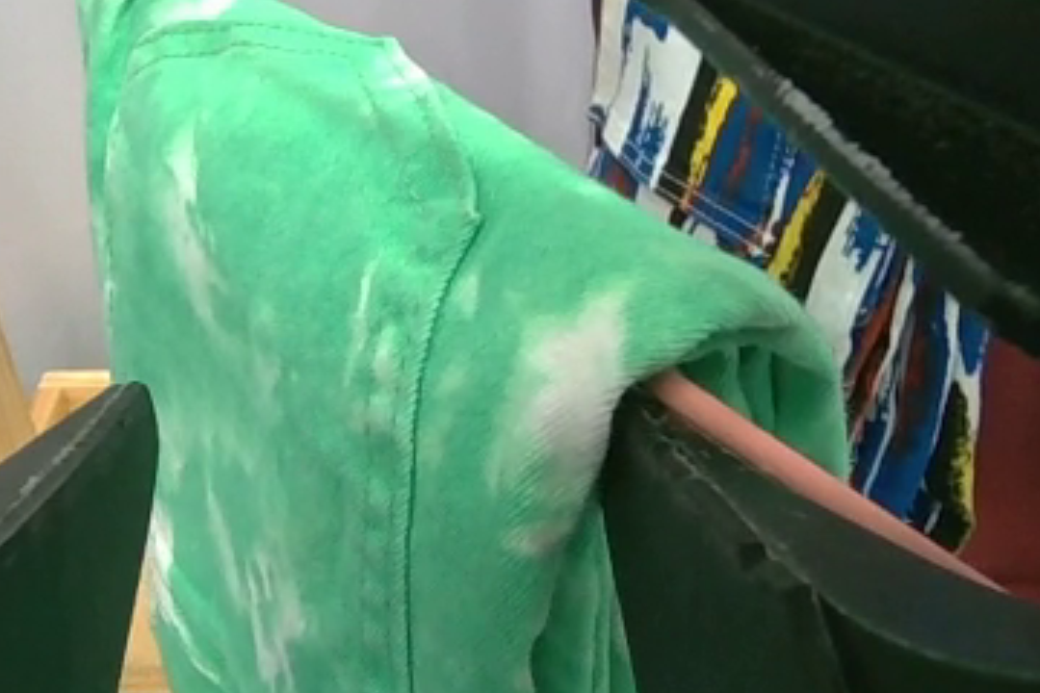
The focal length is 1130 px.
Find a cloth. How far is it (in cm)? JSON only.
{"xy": [686, 145], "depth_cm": 46.4}
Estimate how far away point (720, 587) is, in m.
0.10
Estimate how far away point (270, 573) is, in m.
0.18
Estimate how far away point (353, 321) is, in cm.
15.1
